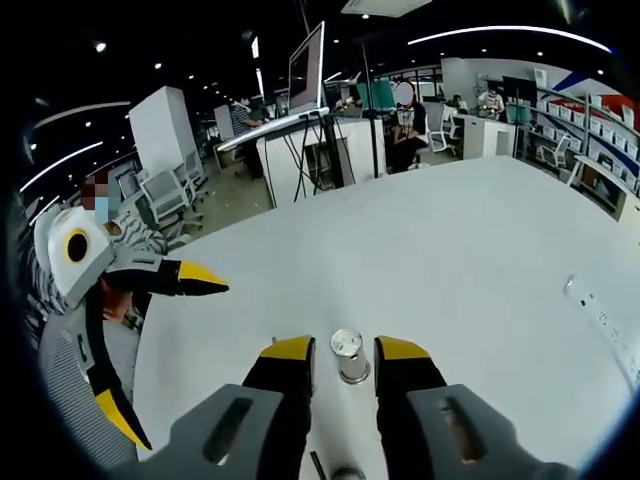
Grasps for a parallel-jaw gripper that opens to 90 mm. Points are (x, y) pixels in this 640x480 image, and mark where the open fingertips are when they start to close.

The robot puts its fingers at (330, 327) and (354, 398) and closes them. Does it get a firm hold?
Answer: Yes

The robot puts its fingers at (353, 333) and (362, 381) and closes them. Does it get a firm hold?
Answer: Yes

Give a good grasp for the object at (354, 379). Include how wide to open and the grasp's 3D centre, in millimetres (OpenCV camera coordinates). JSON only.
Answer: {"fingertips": [[345, 390], [347, 329]], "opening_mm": 49, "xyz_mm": [10, 79, 131]}

